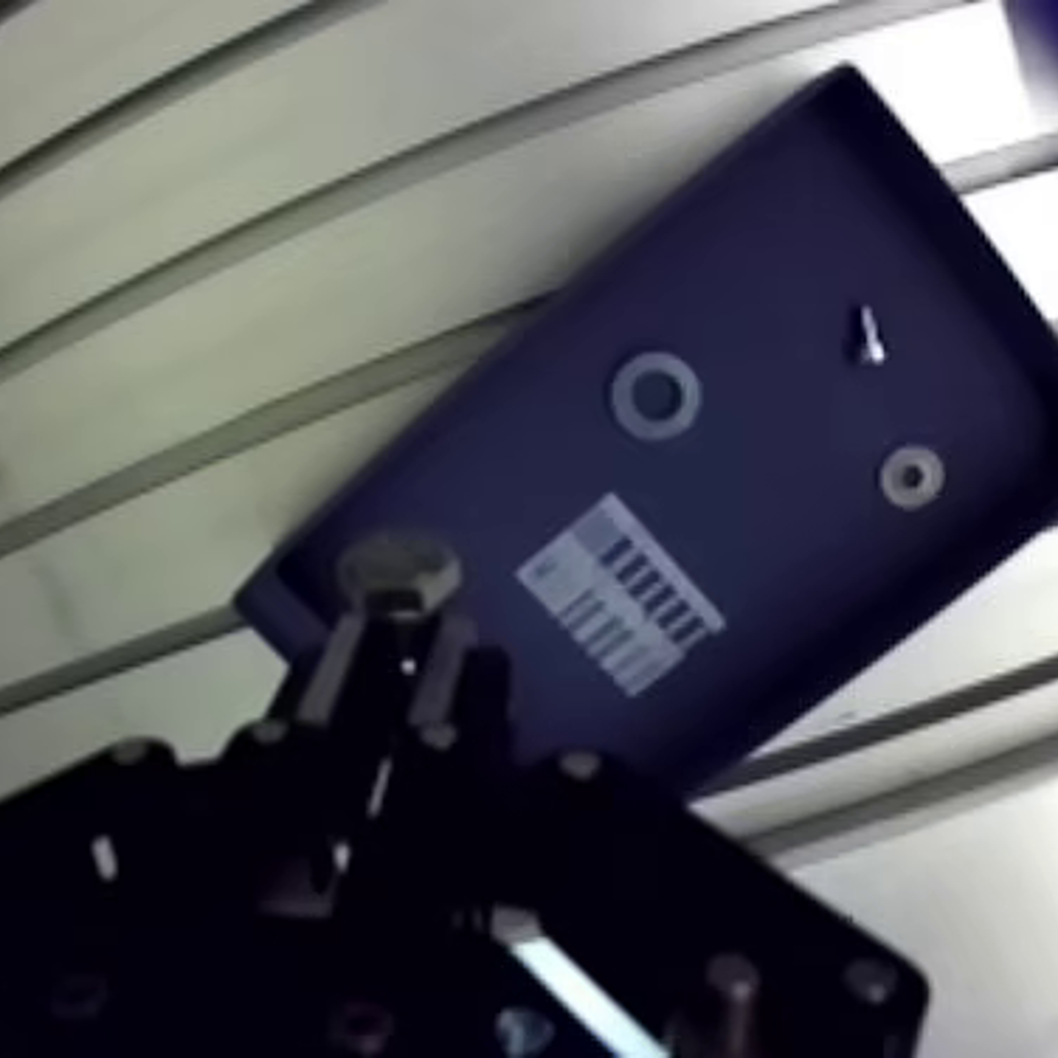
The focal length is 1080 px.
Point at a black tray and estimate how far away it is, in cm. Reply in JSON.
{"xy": [780, 578], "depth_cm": 29.7}
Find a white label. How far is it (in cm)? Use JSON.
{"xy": [603, 575], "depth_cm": 29.8}
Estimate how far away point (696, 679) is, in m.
0.308
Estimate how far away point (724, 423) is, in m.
0.283
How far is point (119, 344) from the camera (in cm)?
28.4
